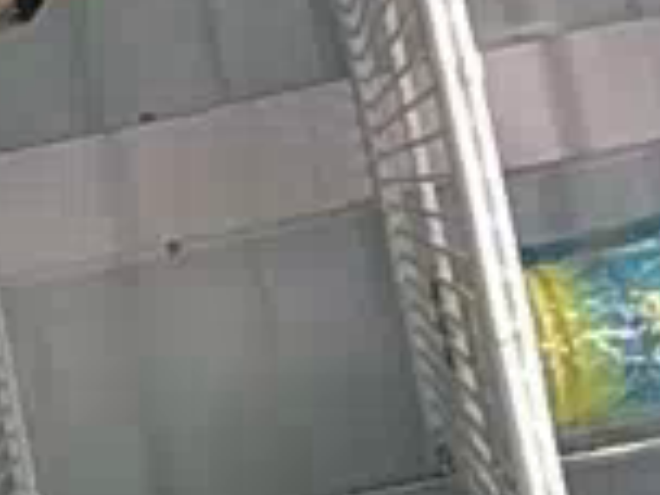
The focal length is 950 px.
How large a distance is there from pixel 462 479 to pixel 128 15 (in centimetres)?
38.4

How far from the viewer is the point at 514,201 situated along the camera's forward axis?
2.208 feet

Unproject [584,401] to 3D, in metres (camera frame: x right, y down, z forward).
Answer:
(0.095, 0.058, 0.373)

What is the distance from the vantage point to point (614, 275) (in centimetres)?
37.9

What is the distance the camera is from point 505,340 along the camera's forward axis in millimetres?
319

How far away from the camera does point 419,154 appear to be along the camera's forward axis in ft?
1.57

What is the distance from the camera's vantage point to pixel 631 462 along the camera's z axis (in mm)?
618

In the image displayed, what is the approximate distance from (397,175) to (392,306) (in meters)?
0.09

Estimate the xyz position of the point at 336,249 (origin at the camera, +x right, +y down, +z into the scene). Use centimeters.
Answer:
(0.3, 0.0, 66.2)

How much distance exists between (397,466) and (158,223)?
0.23 meters

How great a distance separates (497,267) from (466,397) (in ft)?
0.60

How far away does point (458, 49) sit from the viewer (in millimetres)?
313

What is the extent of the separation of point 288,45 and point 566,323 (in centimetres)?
35.5

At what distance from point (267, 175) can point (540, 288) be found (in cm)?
30.2

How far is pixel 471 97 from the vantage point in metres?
0.31

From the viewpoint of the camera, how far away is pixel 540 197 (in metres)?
0.67

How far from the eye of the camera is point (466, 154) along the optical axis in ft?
1.03

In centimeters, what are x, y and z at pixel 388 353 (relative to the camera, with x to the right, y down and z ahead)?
(3.9, 7.2, 66.4)
